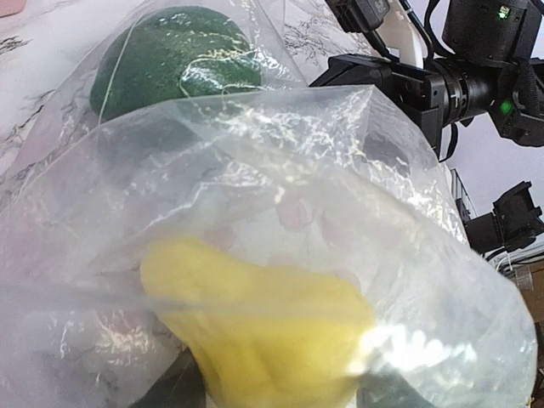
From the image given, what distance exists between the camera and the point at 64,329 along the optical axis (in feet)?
0.268

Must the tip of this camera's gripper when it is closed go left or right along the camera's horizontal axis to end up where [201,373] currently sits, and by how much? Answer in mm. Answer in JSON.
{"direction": "left", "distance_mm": 27}

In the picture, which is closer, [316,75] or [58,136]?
[58,136]

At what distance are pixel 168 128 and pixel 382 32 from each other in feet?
0.470

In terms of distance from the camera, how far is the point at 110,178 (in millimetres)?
109

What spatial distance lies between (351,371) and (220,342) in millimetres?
39

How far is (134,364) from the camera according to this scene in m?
0.094

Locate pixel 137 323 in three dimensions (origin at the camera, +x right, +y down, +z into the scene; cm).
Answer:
(-5.6, 4.6, 10.0)

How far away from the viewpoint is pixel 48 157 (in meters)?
0.097

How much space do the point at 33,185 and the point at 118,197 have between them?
0.040 meters

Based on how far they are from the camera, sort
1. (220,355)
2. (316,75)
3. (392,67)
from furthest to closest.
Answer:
1. (316,75)
2. (392,67)
3. (220,355)

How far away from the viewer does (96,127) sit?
11.1 cm

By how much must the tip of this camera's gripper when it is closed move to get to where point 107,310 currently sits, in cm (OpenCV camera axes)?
(-6.8, -1.3, 0.2)

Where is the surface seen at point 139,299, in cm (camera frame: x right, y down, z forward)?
(-5.5, 3.6, 10.2)

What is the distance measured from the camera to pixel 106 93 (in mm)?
104

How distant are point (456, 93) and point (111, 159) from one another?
22.1 cm

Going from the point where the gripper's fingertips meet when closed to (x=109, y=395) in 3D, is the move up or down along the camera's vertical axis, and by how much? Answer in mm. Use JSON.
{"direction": "down", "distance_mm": 19}

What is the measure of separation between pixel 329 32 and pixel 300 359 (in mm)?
427

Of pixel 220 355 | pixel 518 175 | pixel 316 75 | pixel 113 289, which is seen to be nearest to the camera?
pixel 220 355

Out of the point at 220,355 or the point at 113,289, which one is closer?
the point at 220,355

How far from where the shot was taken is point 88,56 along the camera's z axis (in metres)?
0.122

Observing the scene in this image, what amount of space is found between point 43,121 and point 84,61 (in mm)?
46

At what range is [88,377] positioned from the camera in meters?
0.080

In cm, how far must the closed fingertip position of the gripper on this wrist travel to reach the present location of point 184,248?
5.2

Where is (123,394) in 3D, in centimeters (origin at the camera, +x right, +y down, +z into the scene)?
(-6.1, 7.3, 8.6)

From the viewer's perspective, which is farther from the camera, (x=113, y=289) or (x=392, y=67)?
(x=392, y=67)

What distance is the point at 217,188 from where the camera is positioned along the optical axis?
130 millimetres
